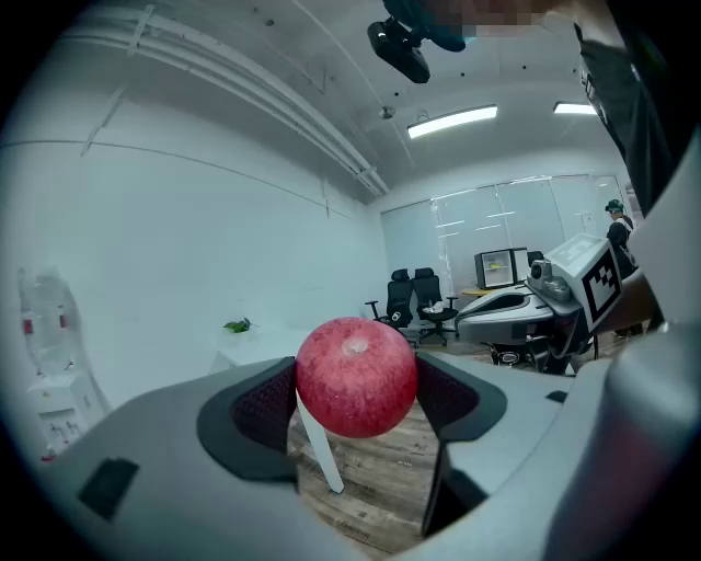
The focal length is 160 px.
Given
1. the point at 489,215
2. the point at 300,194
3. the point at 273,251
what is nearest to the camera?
the point at 273,251

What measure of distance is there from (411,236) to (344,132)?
1.968 meters

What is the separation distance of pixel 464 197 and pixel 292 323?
3022 mm

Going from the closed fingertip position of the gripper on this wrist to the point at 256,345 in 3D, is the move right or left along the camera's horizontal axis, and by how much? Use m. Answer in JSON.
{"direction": "left", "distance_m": 0.647}

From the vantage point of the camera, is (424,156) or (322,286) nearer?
(322,286)

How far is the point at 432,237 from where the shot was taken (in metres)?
2.549

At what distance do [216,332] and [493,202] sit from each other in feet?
11.984

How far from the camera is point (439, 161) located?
90.16 inches

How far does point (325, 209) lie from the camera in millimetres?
2032

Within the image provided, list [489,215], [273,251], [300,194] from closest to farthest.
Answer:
1. [273,251]
2. [300,194]
3. [489,215]

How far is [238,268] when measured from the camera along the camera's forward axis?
1.086m

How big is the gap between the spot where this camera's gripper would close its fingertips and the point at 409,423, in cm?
132.3

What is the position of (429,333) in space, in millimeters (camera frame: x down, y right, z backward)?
(797, 1166, -2282)

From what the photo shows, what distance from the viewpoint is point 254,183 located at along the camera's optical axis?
120.6cm

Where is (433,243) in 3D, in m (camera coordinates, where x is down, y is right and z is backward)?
(-0.609, 1.347, -2.554)

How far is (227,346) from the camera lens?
95.0 centimetres

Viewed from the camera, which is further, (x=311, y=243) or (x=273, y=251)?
(x=311, y=243)

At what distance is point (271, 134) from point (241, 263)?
58.05 inches

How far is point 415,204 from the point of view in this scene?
2.619 m

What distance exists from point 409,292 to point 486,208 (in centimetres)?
183.4

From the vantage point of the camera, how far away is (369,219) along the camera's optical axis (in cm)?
305.1

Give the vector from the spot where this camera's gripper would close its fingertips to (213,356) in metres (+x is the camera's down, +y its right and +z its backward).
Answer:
(0.455, -0.931, -0.743)

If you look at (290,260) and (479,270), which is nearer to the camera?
(290,260)

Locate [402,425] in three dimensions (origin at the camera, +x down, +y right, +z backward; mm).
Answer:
(1031, 358, -924)

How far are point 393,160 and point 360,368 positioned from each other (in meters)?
3.573

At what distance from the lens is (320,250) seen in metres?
1.881

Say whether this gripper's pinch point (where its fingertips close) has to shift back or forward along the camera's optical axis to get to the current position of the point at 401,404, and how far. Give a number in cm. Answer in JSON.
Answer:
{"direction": "back", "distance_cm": 4.8}
